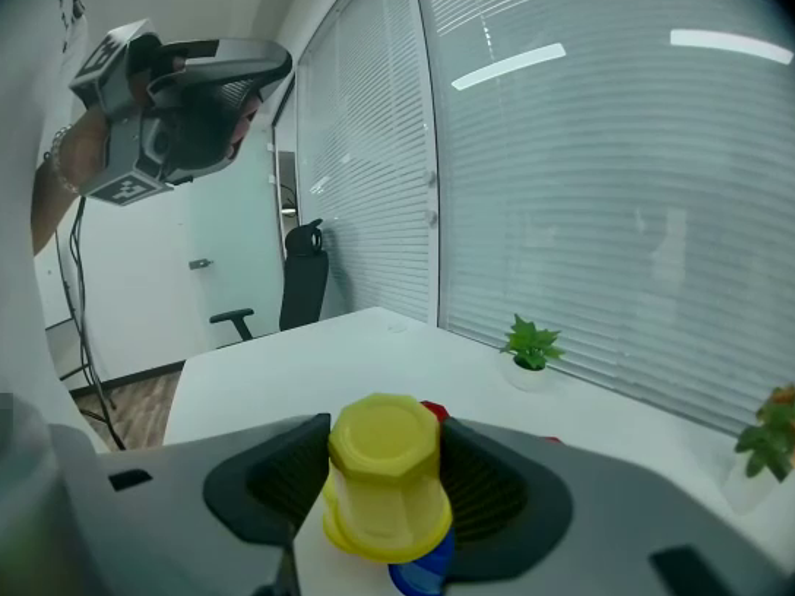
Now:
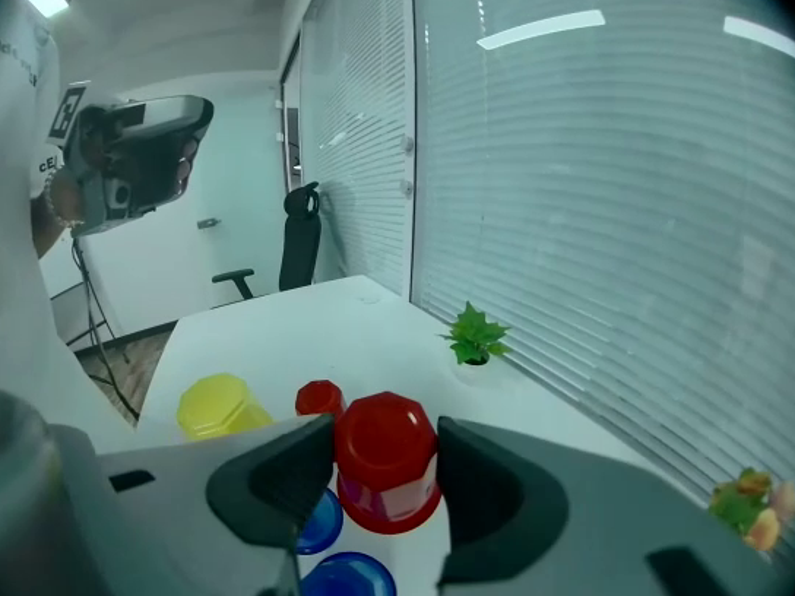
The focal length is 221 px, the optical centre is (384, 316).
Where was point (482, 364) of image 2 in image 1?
[541, 369]
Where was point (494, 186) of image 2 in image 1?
[518, 208]
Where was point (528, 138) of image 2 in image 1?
[545, 164]
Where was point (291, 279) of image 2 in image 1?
[297, 317]
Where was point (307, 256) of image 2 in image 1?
[315, 292]
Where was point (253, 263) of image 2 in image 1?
[250, 304]
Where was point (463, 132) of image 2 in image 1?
[482, 162]
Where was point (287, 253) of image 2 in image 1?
[288, 292]
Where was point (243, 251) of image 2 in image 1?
[235, 294]
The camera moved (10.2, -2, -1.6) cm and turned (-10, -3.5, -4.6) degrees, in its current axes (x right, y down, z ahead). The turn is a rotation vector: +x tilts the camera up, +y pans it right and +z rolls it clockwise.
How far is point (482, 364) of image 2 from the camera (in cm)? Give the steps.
Same point in image 1: (541, 369)
Lens distortion: too large to triangulate
Estimated depth ~ 29.1 cm
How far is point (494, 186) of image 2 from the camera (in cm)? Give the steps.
Same point in image 1: (518, 208)
Lens distortion: too large to triangulate
Estimated depth ~ 31.1 cm
